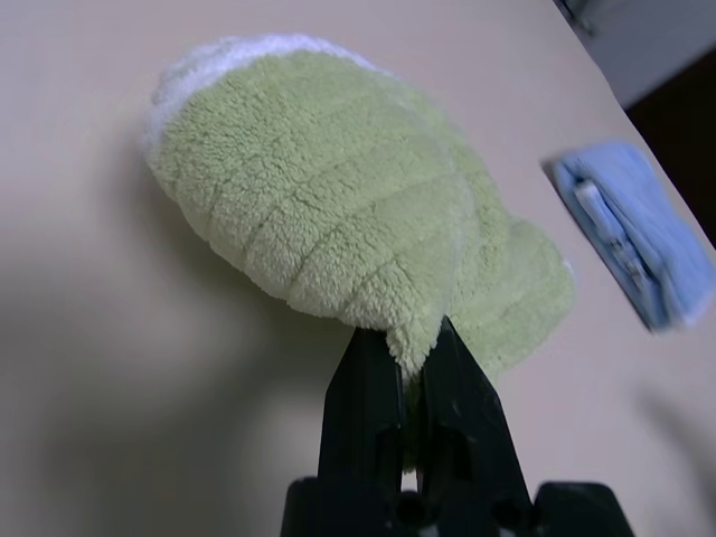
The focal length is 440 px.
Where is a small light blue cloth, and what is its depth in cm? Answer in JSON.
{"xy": [610, 189], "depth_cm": 36.2}
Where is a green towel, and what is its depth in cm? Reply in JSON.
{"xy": [317, 170], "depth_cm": 10.2}
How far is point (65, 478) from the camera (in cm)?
11.6
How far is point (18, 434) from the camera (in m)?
0.112
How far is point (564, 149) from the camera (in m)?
0.442
